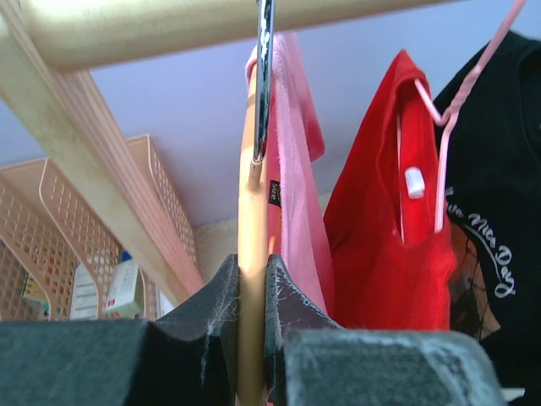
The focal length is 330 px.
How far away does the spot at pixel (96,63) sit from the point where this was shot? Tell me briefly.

Maybe 119mm.

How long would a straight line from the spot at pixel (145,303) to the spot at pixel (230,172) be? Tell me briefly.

About 286mm.

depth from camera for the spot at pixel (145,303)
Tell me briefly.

That's 564mm.

